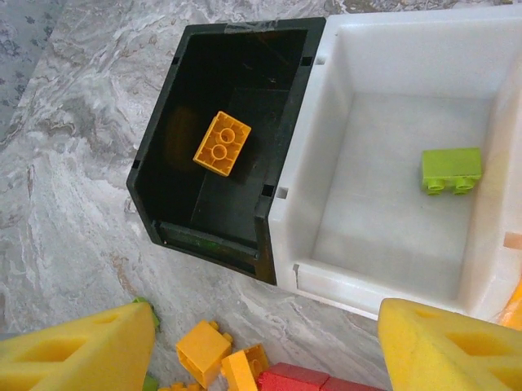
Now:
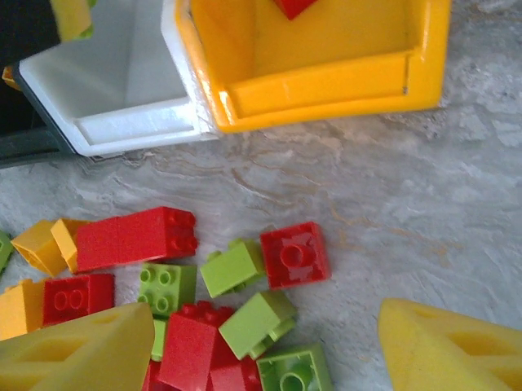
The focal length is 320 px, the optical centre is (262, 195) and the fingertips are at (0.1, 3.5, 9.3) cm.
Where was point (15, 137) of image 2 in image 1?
[207, 239]
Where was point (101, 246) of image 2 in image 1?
out of view
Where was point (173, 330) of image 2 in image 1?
out of view
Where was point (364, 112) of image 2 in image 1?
out of view
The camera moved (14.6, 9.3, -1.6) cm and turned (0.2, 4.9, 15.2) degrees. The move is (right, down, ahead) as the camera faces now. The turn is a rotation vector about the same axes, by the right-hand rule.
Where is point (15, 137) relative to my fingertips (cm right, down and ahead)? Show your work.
Match in image 1: (207, 239)
Lens distortion: small
Without the rotation = (207, 239) rotated by (-0.2, -4.9, -15.2) degrees = (193, 258)
Disparity in x = 193 − 15 = 178 px
Pixels from centre = 193 − 262 = -69 px
Depth = (focal length × move right − pixels from centre × move ahead) / disparity = (320 × 14.6 − (-69) × (-1.6)) / 178 = (4672 − 110.4) / 178 = 4561.6 / 178 = 25.6 cm
Right of the camera ≈ -20.0 cm
Down from the camera ≈ -4.8 cm
Offset = (right, down, depth) − fingertips = (-20.0, -4.8, 25.6) − (0.1, 3.5, 9.3) = (-20.1, -8.3, 16.3) cm
Is that point where the fingertips would close? no
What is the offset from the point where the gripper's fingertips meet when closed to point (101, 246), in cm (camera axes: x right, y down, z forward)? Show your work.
Match in image 1: out of view, so can't triangulate
Estimated depth ≈ 21.4 cm
Right of the camera = (x − centre x) × depth / focal length = (101 − 262) × 21.4 / 320 = -10.8 cm
Down from the camera = (y − centre y) × depth / focal length = (246 − 195) × 21.4 / 320 = 3.4 cm
Offset = (right, down, depth) − fingertips = (-10.8, 3.4, 21.4) − (0.1, 3.5, 9.3) = (-10.9, -0.1, 12.1) cm
Is that point where the fingertips would close? no
